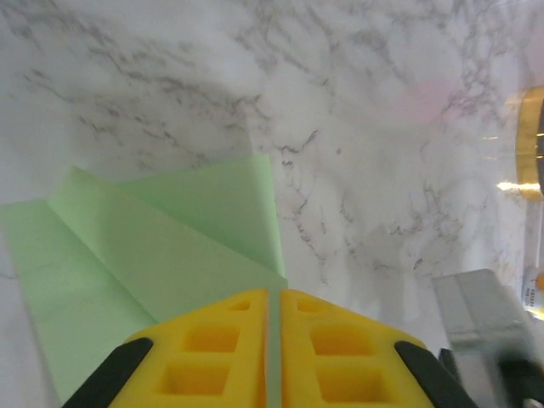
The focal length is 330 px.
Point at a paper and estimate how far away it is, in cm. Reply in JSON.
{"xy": [83, 310], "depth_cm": 10.7}
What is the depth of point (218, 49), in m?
0.13
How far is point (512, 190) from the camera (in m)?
0.41
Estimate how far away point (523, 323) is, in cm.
10.4
